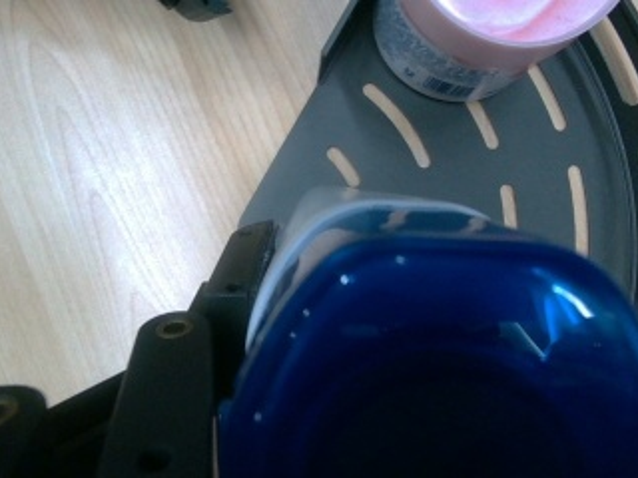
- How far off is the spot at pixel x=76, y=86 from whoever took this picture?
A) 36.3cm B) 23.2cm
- B
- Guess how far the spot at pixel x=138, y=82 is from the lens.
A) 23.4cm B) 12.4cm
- A
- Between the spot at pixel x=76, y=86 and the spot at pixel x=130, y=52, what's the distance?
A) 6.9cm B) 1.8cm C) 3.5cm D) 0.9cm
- C
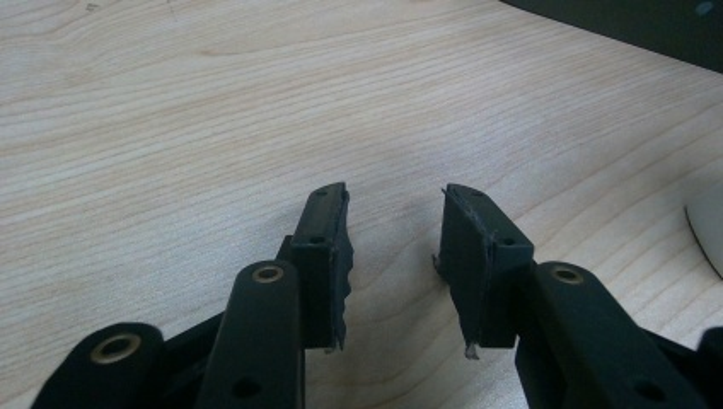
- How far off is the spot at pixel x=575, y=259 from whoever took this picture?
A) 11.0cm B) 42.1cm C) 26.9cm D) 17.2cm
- A
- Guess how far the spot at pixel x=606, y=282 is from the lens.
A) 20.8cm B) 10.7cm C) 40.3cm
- B
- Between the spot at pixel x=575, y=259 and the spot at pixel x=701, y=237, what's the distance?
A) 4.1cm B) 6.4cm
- A
